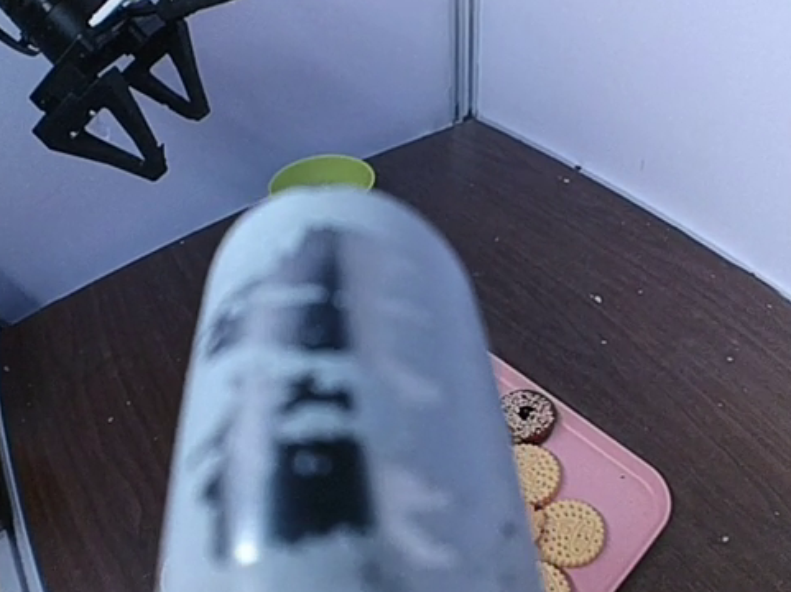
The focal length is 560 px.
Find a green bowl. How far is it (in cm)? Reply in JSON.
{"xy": [324, 170], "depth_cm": 61.5}
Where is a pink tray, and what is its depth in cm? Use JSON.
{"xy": [607, 476], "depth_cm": 37.3}
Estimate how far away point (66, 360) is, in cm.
47.4
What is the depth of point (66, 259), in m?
0.581
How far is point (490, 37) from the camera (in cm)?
71.3
